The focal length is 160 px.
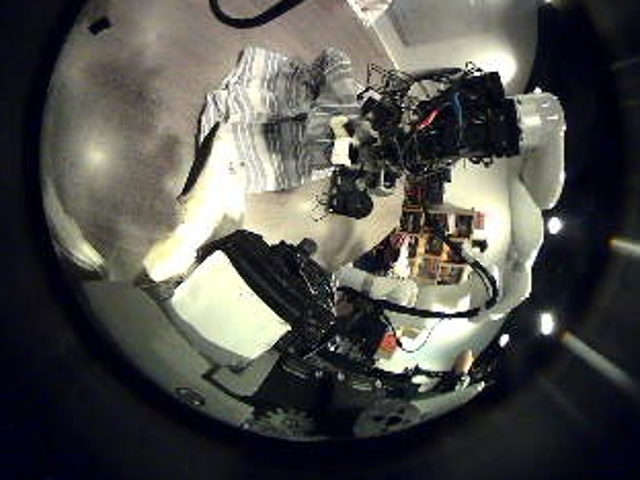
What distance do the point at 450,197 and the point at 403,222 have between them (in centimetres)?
87.7

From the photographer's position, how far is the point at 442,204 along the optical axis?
1904 millimetres

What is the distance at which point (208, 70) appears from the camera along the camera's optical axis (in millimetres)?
101

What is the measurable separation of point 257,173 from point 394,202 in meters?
0.86

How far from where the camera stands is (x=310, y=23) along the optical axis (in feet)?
0.42

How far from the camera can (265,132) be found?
0.21 metres

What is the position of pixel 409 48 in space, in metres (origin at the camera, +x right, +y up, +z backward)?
(1.183, 2.090, -0.666)

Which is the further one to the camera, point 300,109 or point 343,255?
point 343,255

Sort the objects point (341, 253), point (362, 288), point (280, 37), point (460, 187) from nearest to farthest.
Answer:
point (280, 37)
point (341, 253)
point (362, 288)
point (460, 187)

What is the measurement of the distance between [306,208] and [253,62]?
1.066ft

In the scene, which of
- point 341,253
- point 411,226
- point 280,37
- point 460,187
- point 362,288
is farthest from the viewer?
point 411,226

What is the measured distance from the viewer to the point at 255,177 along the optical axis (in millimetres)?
235

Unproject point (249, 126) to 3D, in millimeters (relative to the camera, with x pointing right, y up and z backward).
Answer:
(-120, 168, -187)

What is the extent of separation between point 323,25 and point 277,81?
344 mm

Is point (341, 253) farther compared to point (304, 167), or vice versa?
point (341, 253)

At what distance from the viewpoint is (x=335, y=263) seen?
1.725 ft

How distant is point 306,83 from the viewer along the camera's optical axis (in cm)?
20.6

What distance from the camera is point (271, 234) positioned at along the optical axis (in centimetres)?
31.5

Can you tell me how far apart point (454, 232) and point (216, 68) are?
2826 millimetres

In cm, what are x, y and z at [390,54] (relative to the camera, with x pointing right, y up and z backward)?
(98.2, 216.9, -84.3)

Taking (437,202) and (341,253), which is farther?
(437,202)

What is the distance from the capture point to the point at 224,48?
8.7cm

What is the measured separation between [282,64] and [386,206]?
29.98 inches
